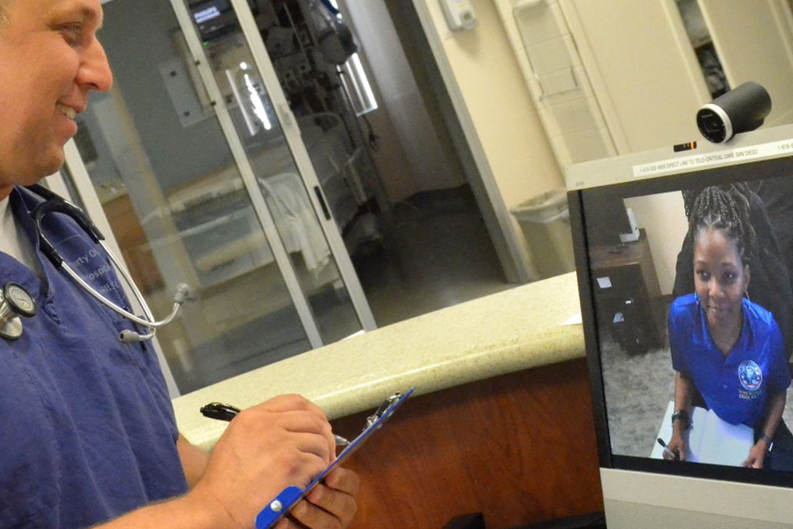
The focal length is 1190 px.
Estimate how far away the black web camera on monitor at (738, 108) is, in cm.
109.3
